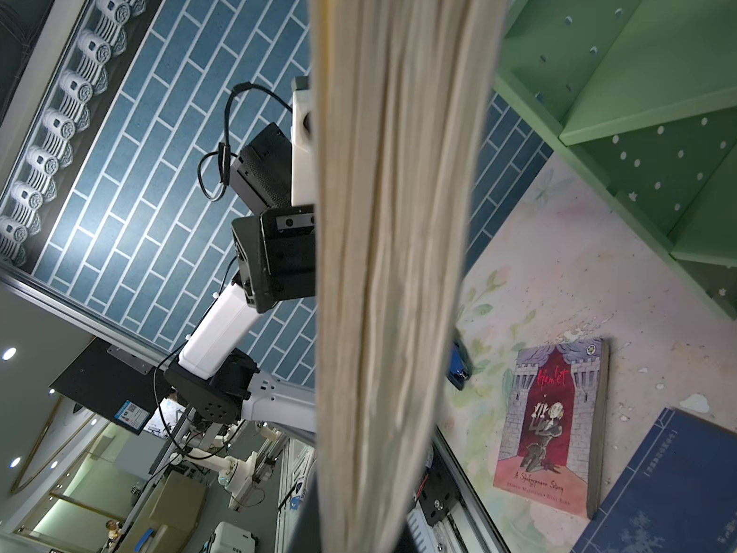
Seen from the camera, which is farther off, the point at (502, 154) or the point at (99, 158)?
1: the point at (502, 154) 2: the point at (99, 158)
1

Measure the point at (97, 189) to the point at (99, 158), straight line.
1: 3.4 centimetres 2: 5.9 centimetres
2

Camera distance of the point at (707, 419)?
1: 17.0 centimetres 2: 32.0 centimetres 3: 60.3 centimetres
2

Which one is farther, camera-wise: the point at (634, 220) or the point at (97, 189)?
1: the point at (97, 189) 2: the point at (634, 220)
1

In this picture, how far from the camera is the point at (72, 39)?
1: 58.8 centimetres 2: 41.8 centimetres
1

